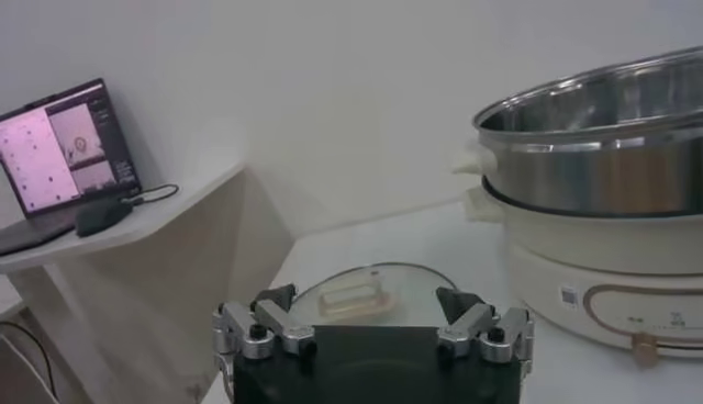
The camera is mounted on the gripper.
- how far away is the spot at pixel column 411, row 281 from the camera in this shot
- 54.5 cm
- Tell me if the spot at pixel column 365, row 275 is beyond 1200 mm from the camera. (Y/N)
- N
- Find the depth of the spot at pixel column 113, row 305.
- 102.7 cm
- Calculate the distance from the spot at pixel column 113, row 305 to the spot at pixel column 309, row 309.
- 78.9 cm
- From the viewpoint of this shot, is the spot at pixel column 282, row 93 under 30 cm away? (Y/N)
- N
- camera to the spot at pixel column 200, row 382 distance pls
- 108.6 cm
